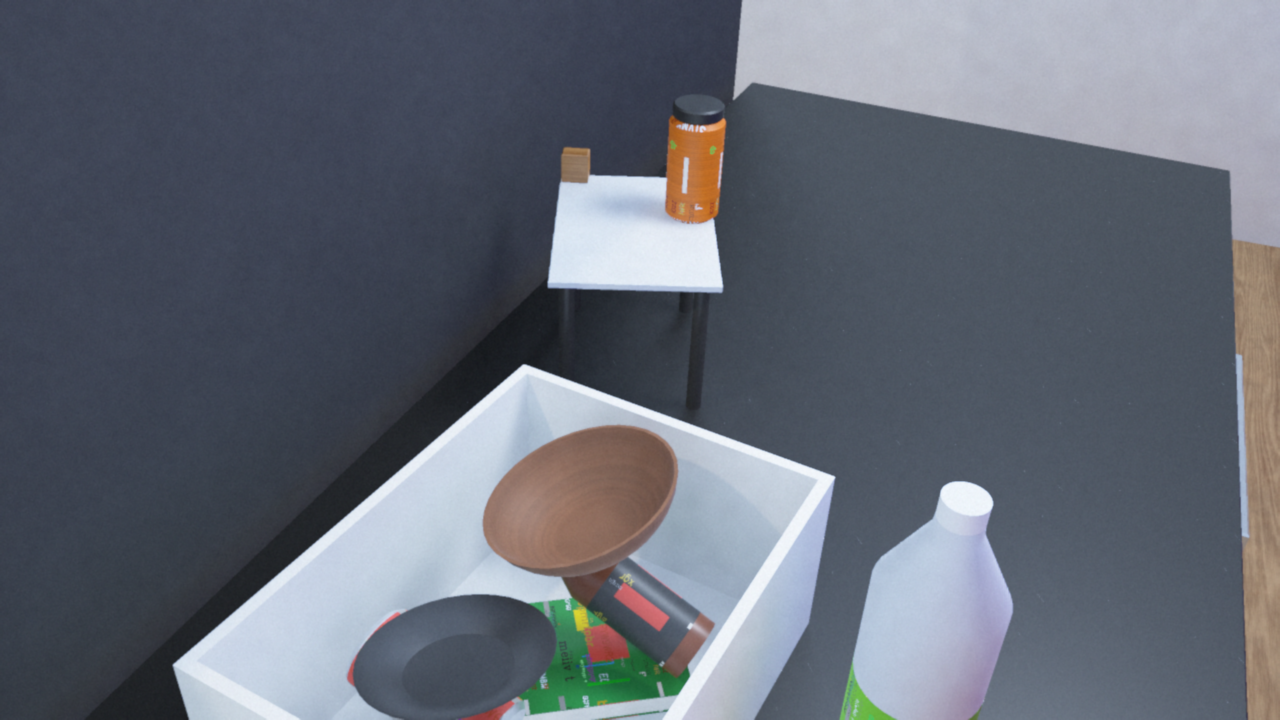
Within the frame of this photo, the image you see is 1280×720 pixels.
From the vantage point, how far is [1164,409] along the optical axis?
4.143 feet

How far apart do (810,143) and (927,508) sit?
0.927 m

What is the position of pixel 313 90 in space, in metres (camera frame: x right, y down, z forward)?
(-0.294, -0.242, 0.980)

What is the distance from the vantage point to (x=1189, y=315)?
1441 millimetres

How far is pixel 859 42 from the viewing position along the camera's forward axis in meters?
3.688

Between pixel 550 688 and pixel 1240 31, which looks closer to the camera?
pixel 550 688

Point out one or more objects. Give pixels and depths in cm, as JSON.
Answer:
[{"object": "bowl", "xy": [582, 501], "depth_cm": 90.1}, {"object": "bottle", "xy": [643, 613], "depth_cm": 86.1}]

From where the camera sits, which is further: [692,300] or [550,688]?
[692,300]

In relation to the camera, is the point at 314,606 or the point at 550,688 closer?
the point at 314,606

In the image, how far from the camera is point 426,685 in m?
0.743

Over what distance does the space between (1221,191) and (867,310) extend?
2.513ft

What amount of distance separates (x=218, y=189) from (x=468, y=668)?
44.7cm

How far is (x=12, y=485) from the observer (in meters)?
0.787

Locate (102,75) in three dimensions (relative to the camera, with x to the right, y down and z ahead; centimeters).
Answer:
(-37.8, -20.0, 76.7)

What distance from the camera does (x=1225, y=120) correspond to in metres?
3.432

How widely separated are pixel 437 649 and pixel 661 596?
18.6 cm

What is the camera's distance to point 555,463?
912 millimetres

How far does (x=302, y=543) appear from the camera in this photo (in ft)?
3.381
